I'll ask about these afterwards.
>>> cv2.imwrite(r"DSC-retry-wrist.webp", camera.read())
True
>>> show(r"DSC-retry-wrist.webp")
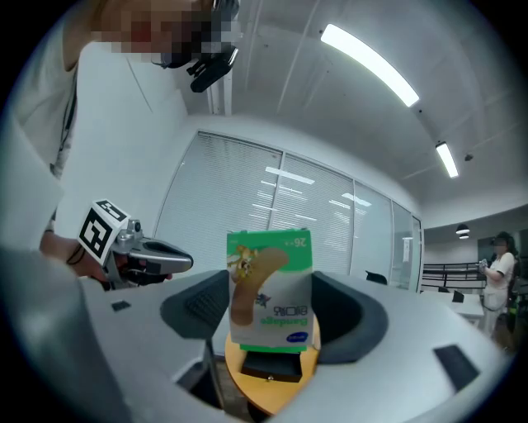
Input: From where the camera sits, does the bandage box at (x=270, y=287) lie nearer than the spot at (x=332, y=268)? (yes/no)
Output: Yes
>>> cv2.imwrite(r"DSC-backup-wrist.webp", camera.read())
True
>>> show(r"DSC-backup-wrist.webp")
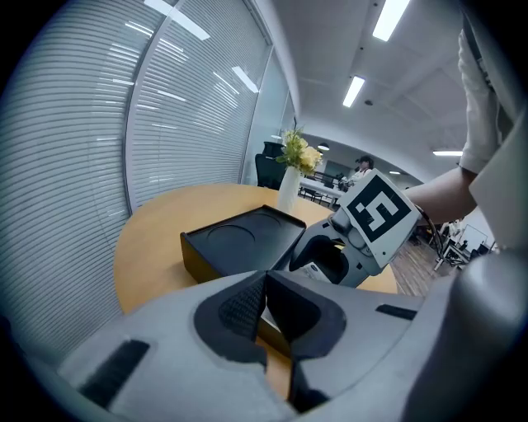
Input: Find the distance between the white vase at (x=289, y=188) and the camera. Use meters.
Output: I'd say 0.45m.
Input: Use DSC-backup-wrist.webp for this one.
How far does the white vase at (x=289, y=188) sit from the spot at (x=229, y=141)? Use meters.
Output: Roughly 0.86m in a straight line.
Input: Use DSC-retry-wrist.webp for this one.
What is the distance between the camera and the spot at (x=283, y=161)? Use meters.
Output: 1.42m.
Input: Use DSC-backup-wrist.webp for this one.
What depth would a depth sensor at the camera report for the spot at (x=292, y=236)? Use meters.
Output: 0.27m from the camera.
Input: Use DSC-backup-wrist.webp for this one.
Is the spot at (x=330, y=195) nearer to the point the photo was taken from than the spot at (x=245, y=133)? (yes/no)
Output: No
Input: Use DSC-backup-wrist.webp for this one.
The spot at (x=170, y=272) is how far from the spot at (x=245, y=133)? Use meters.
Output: About 1.38m, straight-line.
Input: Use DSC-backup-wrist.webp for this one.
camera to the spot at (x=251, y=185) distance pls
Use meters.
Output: Approximately 1.77m.
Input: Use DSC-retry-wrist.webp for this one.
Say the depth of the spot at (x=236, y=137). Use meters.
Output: I'd say 1.35m.
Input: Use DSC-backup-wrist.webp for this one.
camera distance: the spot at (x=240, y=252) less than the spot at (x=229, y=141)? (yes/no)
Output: Yes
